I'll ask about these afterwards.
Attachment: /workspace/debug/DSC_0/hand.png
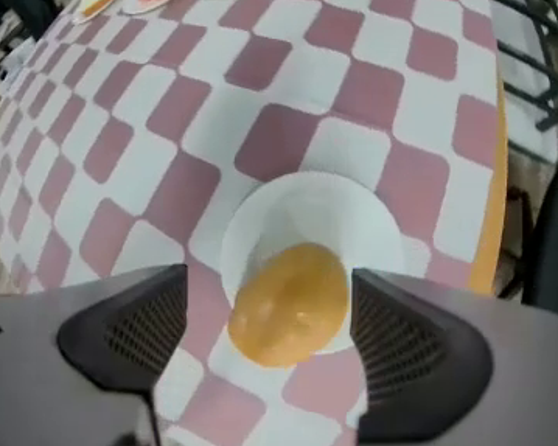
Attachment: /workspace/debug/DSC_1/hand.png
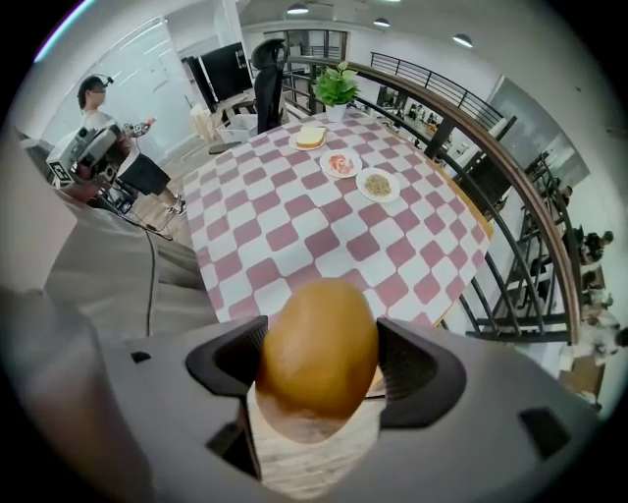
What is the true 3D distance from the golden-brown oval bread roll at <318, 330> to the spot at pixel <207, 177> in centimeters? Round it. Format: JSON {"result_cm": 71}
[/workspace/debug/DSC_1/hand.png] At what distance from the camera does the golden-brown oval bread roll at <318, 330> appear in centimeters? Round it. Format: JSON {"result_cm": 6}
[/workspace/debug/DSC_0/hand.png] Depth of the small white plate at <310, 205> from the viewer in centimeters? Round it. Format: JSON {"result_cm": 21}
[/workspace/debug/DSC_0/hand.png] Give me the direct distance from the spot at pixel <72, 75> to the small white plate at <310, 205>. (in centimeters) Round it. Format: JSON {"result_cm": 48}
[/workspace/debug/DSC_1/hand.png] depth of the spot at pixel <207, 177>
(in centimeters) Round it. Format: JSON {"result_cm": 49}
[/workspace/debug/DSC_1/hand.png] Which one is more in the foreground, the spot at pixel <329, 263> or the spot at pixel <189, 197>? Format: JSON {"result": "spot at pixel <329, 263>"}
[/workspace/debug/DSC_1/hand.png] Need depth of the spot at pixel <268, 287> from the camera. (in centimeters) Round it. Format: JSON {"result_cm": 36}
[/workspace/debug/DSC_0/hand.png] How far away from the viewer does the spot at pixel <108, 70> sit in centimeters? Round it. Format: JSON {"result_cm": 26}
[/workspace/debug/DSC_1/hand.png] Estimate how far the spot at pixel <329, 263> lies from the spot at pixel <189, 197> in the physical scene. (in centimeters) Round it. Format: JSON {"result_cm": 60}
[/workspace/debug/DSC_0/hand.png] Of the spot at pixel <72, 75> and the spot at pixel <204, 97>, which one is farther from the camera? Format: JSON {"result": "spot at pixel <72, 75>"}
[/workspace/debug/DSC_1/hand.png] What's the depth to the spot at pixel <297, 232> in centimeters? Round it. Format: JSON {"result_cm": 41}
